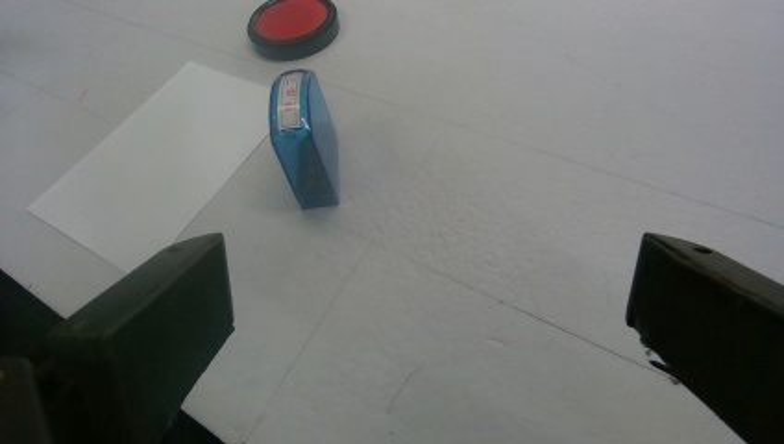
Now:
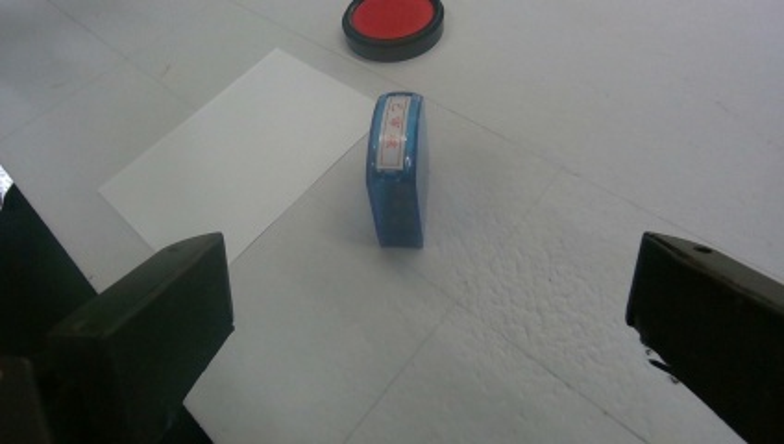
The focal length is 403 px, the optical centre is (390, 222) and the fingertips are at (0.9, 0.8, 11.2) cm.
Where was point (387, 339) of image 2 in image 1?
[316, 282]
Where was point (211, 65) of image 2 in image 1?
[128, 84]
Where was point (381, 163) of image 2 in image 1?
[282, 125]
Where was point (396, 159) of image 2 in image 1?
[294, 120]
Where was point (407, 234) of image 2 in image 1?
[320, 192]
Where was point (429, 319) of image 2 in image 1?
[350, 259]
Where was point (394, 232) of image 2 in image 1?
[310, 193]
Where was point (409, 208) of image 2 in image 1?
[318, 169]
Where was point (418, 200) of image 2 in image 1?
[323, 159]
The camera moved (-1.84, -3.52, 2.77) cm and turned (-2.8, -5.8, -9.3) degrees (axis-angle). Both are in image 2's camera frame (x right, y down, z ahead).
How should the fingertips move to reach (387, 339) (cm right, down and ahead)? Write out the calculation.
In image 1: (316, 282)
Lens distortion: small
Corrected for the turn = (316, 282) rotated by (2.8, 5.8, 9.3) degrees = (351, 252)
Parallax in y = 252 − 339 = -87 px
Pixels from centre = 252 − 222 = 30 px
Depth = (focal length × move down − pixels from centre × move ahead) / parallax = (403 × (-3.52) − 30 × 2.77) / (-87) = (-1418.56 − 83.1) / (-87) = -1501.66 / (-87) = 17.3 cm
Right of the camera = (x − centre x) × depth / focal length = (387 − 390) × 17.3 / 403 = -0.1 cm
Down from the camera = (y − centre y) × depth / focal length = (339 − 222) × 17.3 / 403 = 5.0 cm
Offset = (right, down, depth) − fingertips = (-0.1, 5.0, 17.3) − (0.9, 0.8, 11.2) = (-1.0, 4.2, 6.1) cm
Between the fingers? no
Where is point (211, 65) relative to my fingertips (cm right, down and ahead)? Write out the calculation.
In image 1: (128, 84)
Lens distortion: small
Corrected for the turn = (128, 84) rotated by (2.8, 5.8, 9.3) degrees = (204, 34)
Parallax in y = 34 − 65 = -31 px
Pixels from centre = 34 − 222 = -188 px
Depth = (focal length × move down − pixels from centre × move ahead) / parallax = (403 × (-3.52) − (-188) × 2.77) / (-31) = (-1418.56 − (-520.76)) / (-31) = -897.8 / (-31) = 29.0 cm
Right of the camera ≈ -13.0 cm
Down from the camera ≈ -11.4 cm
Offset = (right, down, depth) − fingertips = (-13.0, -11.4, 29.0) − (0.9, 0.8, 11.2) = (-13.9, -12.2, 17.8) cm
Between the fingers? no
